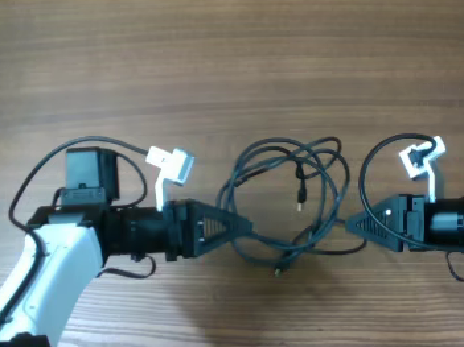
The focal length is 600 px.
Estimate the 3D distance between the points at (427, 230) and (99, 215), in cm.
35.6
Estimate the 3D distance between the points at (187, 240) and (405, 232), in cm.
25.3
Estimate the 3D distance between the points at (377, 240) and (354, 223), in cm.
3.7
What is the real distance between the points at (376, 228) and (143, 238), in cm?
29.4
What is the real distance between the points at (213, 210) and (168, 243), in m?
0.070
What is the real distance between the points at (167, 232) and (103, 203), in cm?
7.7
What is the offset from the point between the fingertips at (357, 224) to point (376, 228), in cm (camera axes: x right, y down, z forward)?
2.6, 0.5, 2.1
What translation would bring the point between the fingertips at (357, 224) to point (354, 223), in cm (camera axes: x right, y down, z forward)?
-0.7, -0.2, -3.6
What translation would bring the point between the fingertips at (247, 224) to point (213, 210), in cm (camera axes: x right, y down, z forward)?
-3.9, -1.7, -2.1
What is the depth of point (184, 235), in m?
0.709
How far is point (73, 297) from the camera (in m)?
0.555
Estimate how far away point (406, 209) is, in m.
0.679
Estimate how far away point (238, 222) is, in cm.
73.2
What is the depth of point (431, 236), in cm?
69.6
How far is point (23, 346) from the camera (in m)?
0.433
